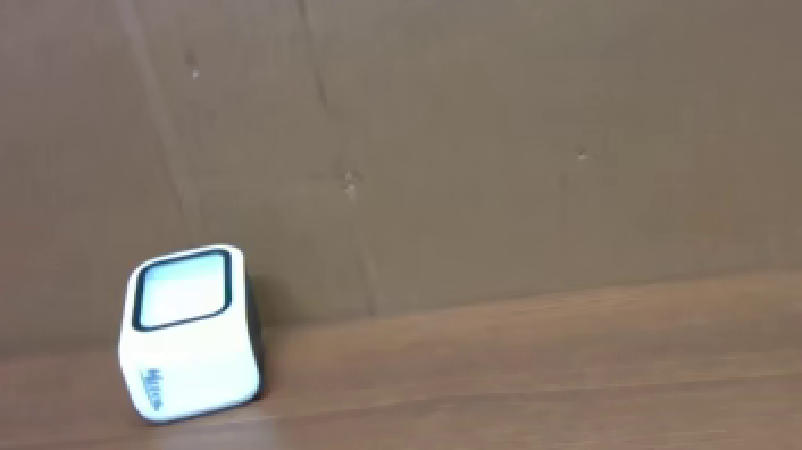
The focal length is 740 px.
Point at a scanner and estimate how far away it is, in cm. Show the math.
Pixel: (189, 335)
Opposite edges: (118, 346), (250, 322)
Size in pixels = √((250 − 118)² + (346 − 322)²) = 134 px
Actual size ≈ 9.2 cm
Distance from the camera = focal length × actual size / size in pixels = 740 × 9.2 / 134 = 50.8 cm
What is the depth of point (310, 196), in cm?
61.6
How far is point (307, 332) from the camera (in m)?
0.64
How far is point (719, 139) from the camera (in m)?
0.57
